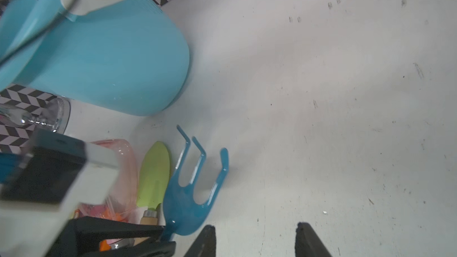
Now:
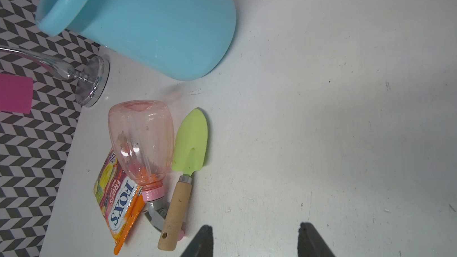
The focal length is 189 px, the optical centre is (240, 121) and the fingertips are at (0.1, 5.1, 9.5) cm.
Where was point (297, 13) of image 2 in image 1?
[241, 47]
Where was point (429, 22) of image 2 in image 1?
[339, 49]
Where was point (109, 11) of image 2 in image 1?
[57, 64]
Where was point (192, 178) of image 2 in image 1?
[157, 211]
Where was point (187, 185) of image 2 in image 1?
[152, 219]
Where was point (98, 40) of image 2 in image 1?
[50, 89]
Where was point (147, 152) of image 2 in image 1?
[109, 191]
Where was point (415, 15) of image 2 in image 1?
[329, 44]
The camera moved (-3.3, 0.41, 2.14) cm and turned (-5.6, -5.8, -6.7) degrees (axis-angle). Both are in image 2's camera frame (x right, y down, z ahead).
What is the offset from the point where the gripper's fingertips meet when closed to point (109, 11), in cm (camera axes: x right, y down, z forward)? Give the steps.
In image 1: (57, 64)
Lens distortion: small, but non-square pixels can throw off triangulation
Depth ~ 17.9 cm
Right of the camera ~ -12.5 cm
Down from the camera ~ -9.8 cm
Offset = (right, down, depth) - fingertips = (-12.5, -9.8, 17.9) - (0.1, 5.1, 9.5) = (-12.6, -14.9, 8.4) cm
Between the fingers? no
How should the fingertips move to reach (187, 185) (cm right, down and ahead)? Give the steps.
In image 1: (152, 219)
Lens distortion: small
Corrected for the turn = (152, 219) rotated by (5.6, 5.8, 6.7) degrees = (169, 184)
Disparity in x = 169 - 187 = -18 px
Pixels from centre = 169 - 240 = -71 px
Depth = (focal length * move right - pixels from centre * move ahead) / disparity = (189 * (-3.3) - (-71) * 2.14) / (-18) = (-623.7 - (-151.94)) / (-18) = -471.76 / (-18) = 26.2 cm
Right of the camera ~ -7.4 cm
Down from the camera ~ 8.3 cm
Offset = (right, down, depth) - fingertips = (-7.4, 8.3, 26.2) - (0.1, 5.1, 9.5) = (-7.5, 3.2, 16.7) cm
Between the fingers? no
